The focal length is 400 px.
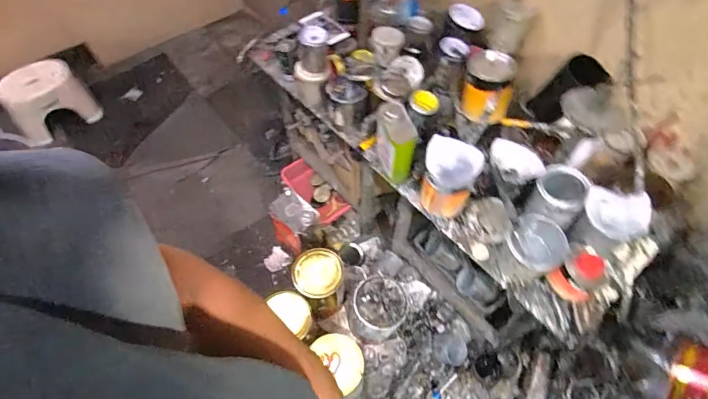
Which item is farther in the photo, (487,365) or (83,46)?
(83,46)

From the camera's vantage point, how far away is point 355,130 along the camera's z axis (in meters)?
1.098

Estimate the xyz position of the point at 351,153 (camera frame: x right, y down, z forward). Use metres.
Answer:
(-0.008, -0.146, 1.297)

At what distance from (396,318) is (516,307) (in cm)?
37.0

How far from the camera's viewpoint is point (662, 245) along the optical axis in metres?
1.005

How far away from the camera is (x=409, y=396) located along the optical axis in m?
1.294

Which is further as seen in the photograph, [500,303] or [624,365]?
[500,303]

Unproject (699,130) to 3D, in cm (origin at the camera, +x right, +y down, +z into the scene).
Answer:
(79.3, -15.8, 93.0)

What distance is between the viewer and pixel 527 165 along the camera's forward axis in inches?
39.63

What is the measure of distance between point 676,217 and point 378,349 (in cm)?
94.5

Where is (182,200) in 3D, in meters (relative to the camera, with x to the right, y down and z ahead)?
(-0.732, 0.004, 1.732)

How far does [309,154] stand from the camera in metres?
1.728

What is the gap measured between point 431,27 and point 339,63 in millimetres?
295

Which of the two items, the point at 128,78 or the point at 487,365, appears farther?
the point at 128,78

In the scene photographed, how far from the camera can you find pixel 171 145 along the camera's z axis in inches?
74.05

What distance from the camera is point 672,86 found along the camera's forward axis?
921 millimetres

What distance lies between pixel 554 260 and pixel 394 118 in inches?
17.41

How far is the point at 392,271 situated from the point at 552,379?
1.962ft

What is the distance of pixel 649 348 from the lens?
100.4cm

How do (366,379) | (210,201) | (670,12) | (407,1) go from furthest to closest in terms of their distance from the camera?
(210,201)
(366,379)
(407,1)
(670,12)

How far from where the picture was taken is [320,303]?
131.7 cm

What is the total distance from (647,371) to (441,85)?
894mm

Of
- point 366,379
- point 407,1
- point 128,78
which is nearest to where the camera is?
point 407,1
